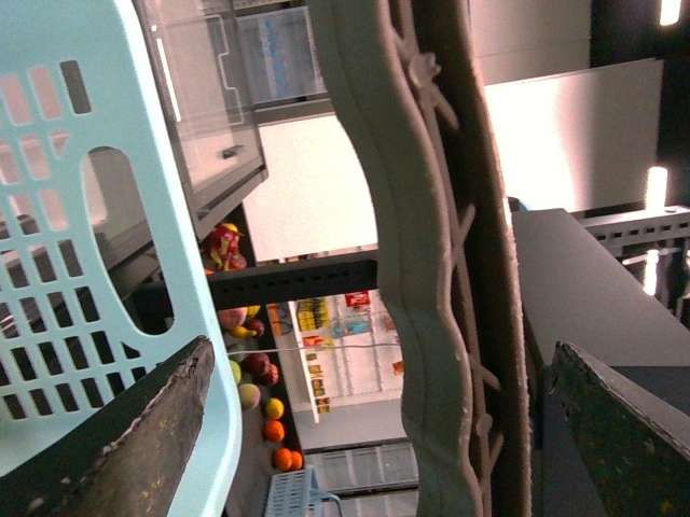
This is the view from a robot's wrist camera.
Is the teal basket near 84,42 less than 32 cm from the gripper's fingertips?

Yes.

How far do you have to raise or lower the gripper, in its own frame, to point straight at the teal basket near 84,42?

Up 5.9 cm.

